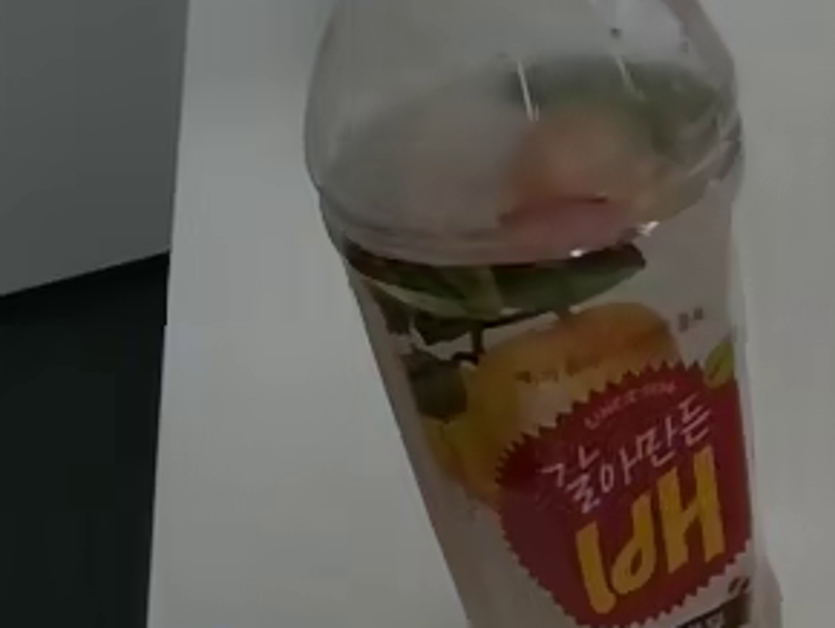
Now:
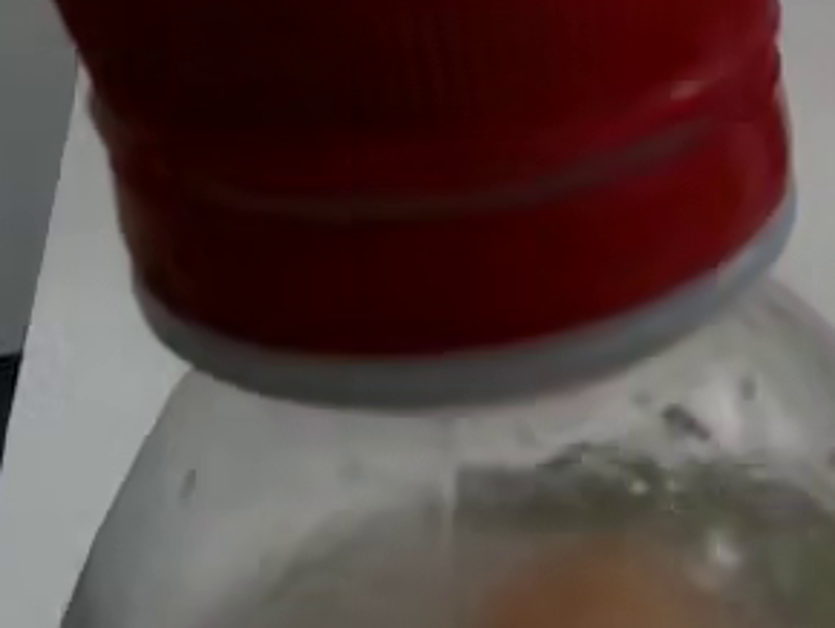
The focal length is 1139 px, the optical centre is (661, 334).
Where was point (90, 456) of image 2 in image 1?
[237, 241]
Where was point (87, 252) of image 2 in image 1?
[216, 106]
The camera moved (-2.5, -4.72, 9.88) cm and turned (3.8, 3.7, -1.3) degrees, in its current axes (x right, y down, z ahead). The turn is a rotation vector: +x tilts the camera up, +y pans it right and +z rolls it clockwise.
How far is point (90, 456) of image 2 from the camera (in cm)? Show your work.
In image 1: (237, 241)
Lens distortion: small
Corrected for the turn = (237, 241) rotated by (-3.8, -3.7, 1.3) degrees = (154, 305)
Parallax in y = 305 - 456 = -151 px
Pixels from centre = 305 - 334 = -29 px
Depth = (focal length * move down - pixels from centre * move ahead) / parallax = (1139 * (-4.72) - (-29) * 9.88) / (-151) = (-5376.08 - (-286.52)) / (-151) = -5089.56 / (-151) = 33.7 cm
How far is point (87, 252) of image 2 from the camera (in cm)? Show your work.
In image 1: (216, 106)
Lens distortion: small
Corrected for the turn = (216, 106) rotated by (-3.8, -3.7, 1.3) degrees = (139, 167)
Parallax in y = 167 - 252 = -85 px
Pixels from centre = 167 - 334 = -167 px
Depth = (focal length * move down - pixels from centre * move ahead) / parallax = (1139 * (-4.72) - (-167) * 9.88) / (-85) = (-5376.08 - (-1649.96)) / (-85) = -3726.12 / (-85) = 43.8 cm
